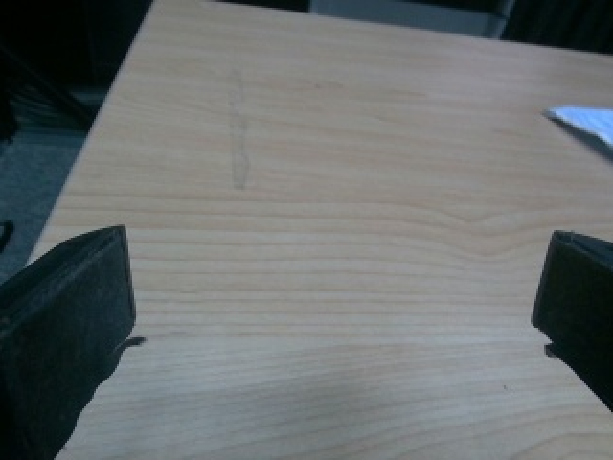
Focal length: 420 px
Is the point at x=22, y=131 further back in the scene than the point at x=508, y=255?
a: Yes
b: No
a
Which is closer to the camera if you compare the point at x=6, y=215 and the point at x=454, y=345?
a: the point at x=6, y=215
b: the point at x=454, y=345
b
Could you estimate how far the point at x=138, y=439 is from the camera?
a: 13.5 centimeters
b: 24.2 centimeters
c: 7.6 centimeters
a
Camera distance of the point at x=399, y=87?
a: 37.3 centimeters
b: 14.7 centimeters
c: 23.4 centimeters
a
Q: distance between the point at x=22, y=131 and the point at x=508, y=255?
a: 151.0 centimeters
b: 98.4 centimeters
a
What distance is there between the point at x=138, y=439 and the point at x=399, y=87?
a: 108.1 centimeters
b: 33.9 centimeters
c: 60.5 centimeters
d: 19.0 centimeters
b
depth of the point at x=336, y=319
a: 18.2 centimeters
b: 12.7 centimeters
a
